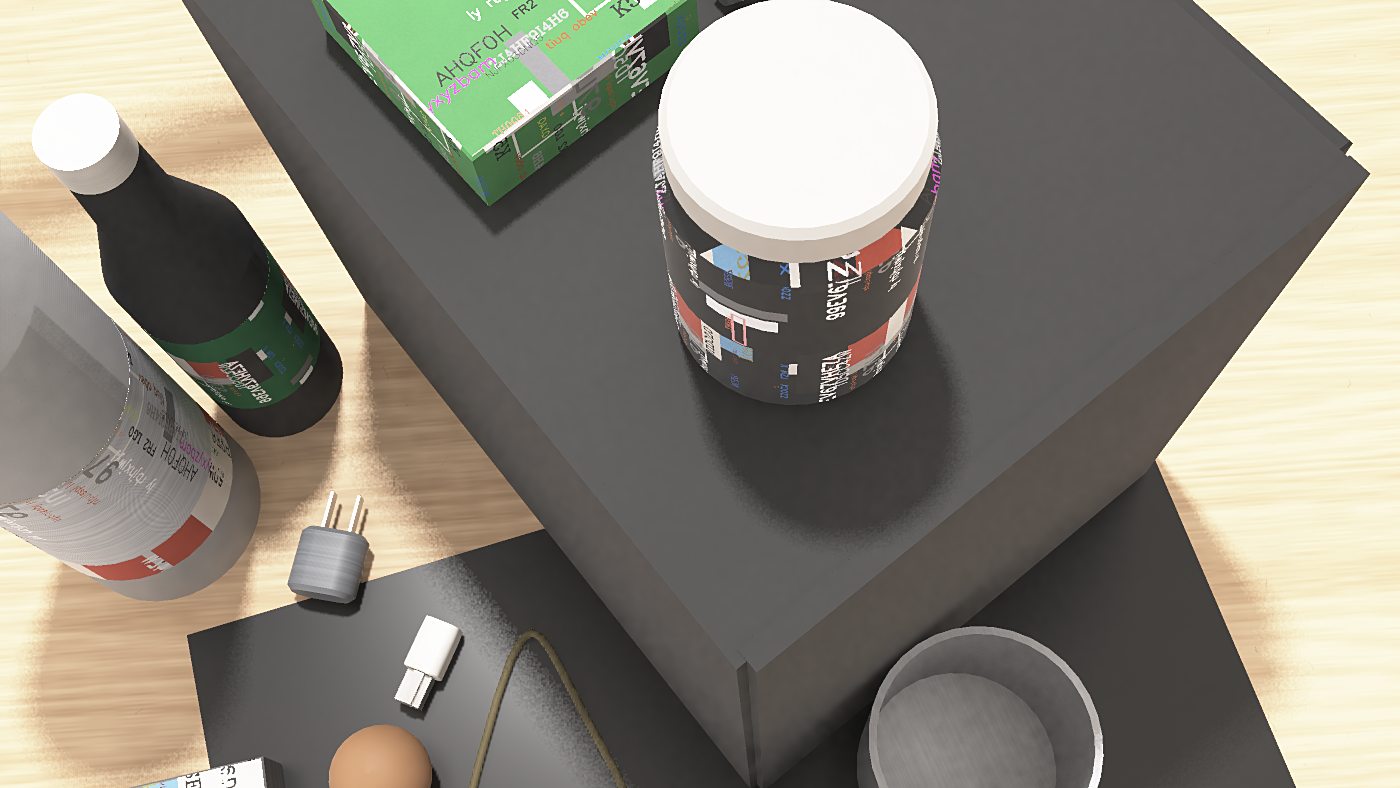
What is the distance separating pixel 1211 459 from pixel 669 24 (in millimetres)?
382

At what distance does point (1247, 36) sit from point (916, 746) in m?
0.402

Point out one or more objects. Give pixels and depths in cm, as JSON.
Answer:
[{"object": "plug", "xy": [427, 660], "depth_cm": 66.3}, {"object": "charger", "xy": [330, 559], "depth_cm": 67.6}]

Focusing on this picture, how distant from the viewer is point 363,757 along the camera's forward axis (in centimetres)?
62.2

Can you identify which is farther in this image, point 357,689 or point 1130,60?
point 357,689

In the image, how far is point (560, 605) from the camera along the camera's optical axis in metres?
0.684

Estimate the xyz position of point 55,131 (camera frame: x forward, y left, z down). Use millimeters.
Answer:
(515, 219, -89)

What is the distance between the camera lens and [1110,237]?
1.408 feet

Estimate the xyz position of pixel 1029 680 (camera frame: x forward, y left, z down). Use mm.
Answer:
(624, -136, 118)

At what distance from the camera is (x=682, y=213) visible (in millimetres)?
343

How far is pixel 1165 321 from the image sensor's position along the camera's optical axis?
1.375 feet

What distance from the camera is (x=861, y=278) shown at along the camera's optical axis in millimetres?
341

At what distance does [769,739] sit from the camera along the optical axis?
52.1 centimetres

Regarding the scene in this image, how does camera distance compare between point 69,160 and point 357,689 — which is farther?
point 357,689

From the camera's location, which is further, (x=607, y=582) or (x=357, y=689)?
(x=357, y=689)

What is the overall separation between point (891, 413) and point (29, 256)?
0.289 metres

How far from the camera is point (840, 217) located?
32.2cm

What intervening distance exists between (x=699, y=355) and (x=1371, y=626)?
1.336 feet
